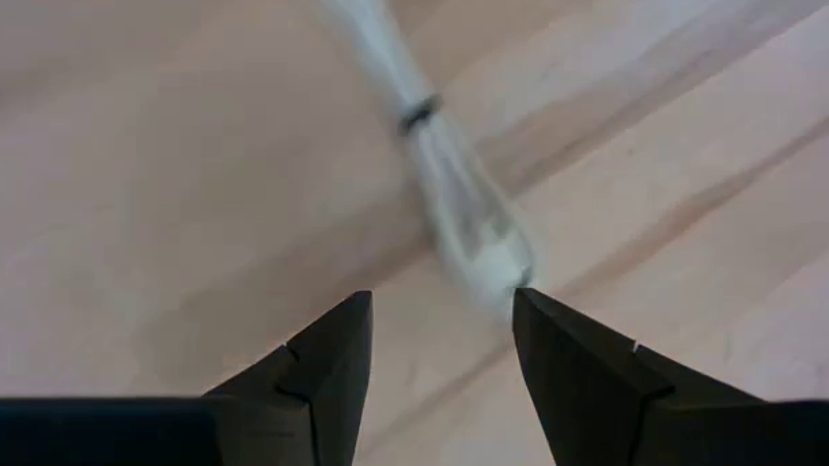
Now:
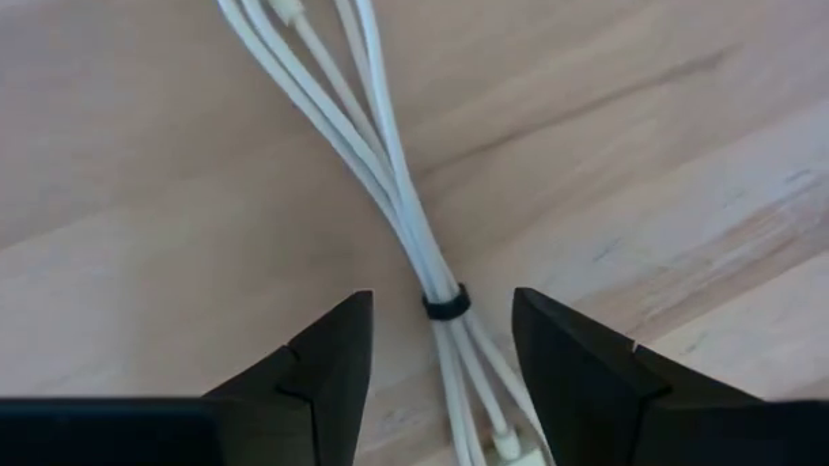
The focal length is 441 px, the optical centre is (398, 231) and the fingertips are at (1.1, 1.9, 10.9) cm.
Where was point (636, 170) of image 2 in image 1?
[564, 5]
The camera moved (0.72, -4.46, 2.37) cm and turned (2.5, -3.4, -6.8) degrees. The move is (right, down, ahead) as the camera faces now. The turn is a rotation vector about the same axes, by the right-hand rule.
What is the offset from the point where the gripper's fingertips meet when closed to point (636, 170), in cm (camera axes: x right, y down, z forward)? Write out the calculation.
Match in image 1: (564, 5)
Lens distortion: small
With the camera's turn undone = (564, 5) rotated by (-2.5, 3.4, 6.8) degrees = (616, 46)
Disparity in y = 46 − 170 = -124 px
Pixels from centre = 46 − 231 = -185 px
Depth = (focal length × move down − pixels from centre × move ahead) ÷ disparity = (441 × (-4.46) − (-185) × 2.37) ÷ (-124) = (-1966.86 − (-438.45)) ÷ (-124) = -1528.41 ÷ (-124) = 12.3 cm
Right of the camera = (x − centre x) × depth ÷ focal length = (636 − 398) × 12.3 ÷ 441 = 6.6 cm
Down from the camera = (y − centre y) × depth ÷ focal length = (170 − 231) × 12.3 ÷ 441 = -1.7 cm
From the fingertips = (right, down, depth) − fingertips = (6.6, -1.7, 12.3) − (1.1, 1.9, 10.9) = (5.5, -3.6, 1.4) cm
If I closed now, would that point be between the fingertips? no
